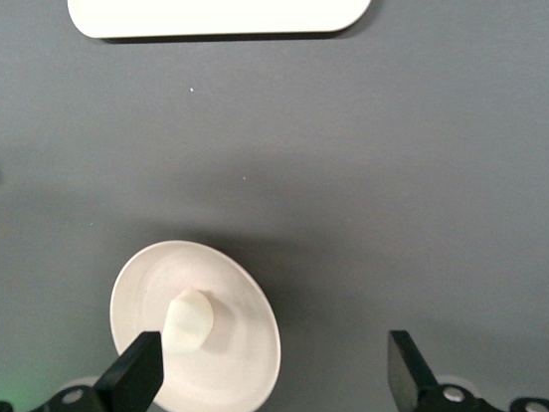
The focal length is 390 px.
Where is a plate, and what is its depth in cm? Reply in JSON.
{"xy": [221, 366], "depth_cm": 41.2}
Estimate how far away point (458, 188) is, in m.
0.318
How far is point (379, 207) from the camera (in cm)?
34.0
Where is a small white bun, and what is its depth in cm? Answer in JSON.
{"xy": [189, 322], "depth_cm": 41.3}
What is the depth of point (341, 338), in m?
0.372
